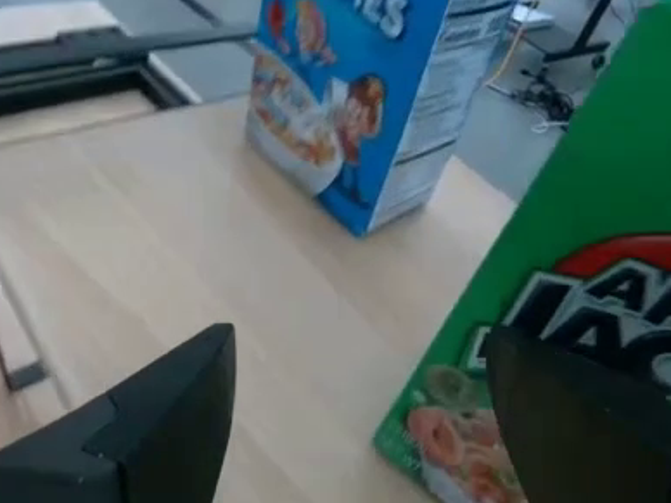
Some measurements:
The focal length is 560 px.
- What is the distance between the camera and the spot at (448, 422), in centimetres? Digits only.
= 13.2
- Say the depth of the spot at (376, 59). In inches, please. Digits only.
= 6.8
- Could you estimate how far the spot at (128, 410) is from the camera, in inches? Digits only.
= 2.7
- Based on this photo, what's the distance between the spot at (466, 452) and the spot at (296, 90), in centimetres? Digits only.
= 13.5
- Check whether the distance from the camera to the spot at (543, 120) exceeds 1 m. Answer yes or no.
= yes
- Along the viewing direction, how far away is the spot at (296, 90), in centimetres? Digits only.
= 20.3
